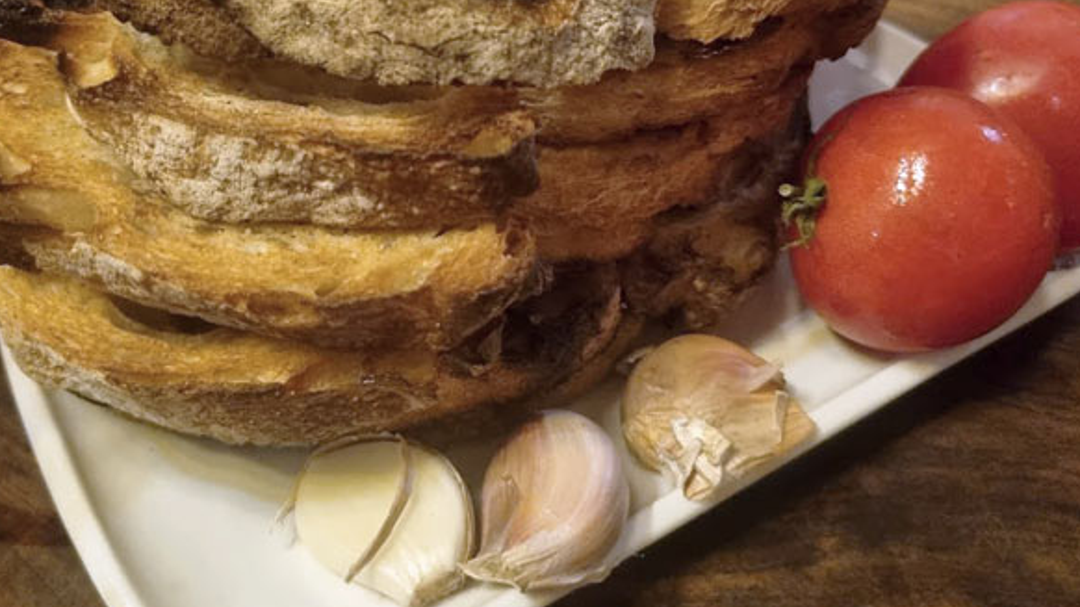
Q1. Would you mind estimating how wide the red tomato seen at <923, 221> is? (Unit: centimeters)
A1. About 4.8 cm

